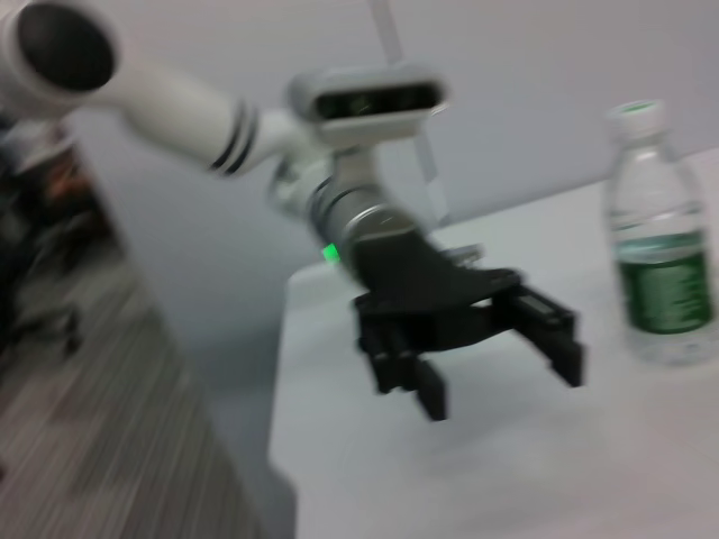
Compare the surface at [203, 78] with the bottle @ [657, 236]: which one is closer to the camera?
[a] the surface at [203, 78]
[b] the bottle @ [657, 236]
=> [b] the bottle @ [657, 236]
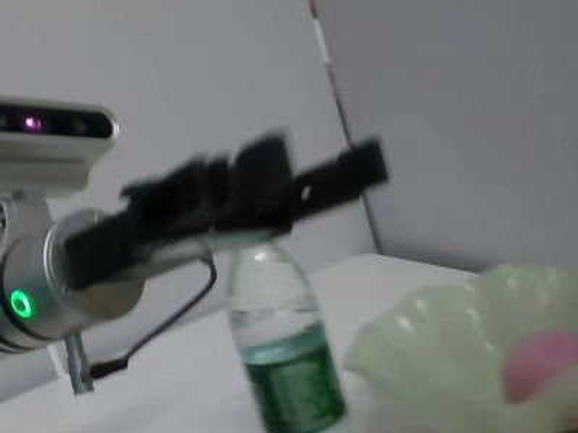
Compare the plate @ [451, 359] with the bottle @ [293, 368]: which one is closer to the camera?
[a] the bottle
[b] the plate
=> [a] the bottle
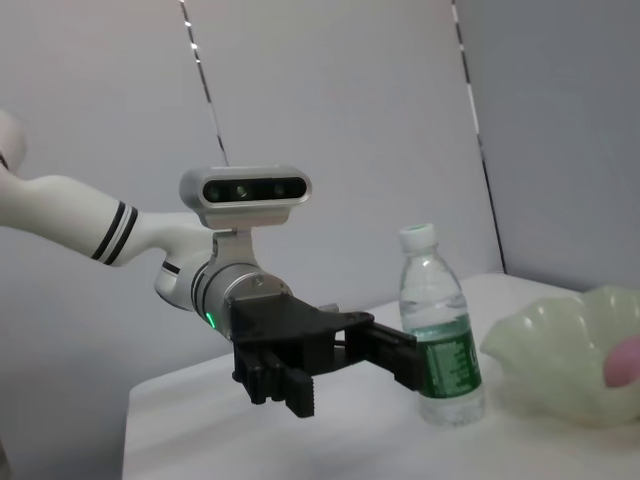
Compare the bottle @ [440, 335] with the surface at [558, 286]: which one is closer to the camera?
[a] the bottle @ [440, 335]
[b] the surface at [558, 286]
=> [a] the bottle @ [440, 335]
